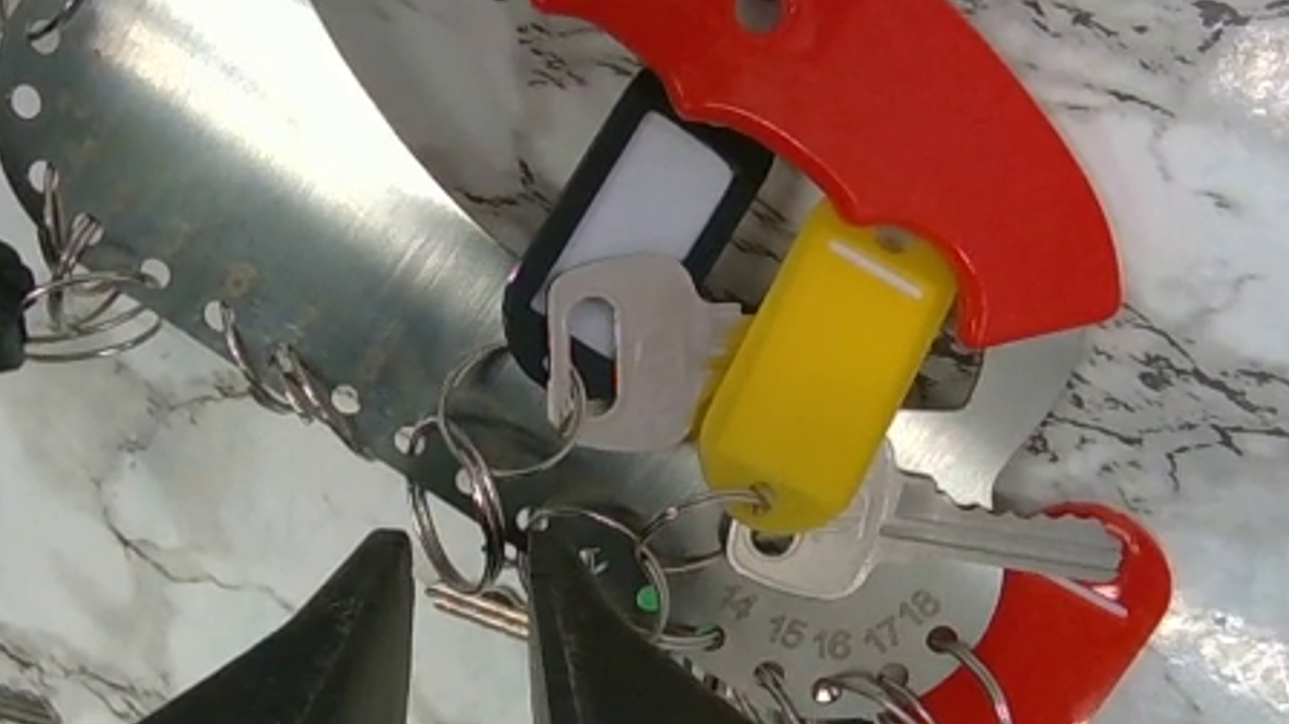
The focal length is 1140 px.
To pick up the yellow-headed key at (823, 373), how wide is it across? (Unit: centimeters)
2.1

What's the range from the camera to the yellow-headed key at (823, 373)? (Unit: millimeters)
143

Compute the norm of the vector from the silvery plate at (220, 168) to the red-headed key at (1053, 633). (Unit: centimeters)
12.7

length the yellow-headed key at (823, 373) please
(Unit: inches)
1.6

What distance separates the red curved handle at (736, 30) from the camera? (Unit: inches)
5.3

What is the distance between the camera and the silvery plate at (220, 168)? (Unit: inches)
5.6

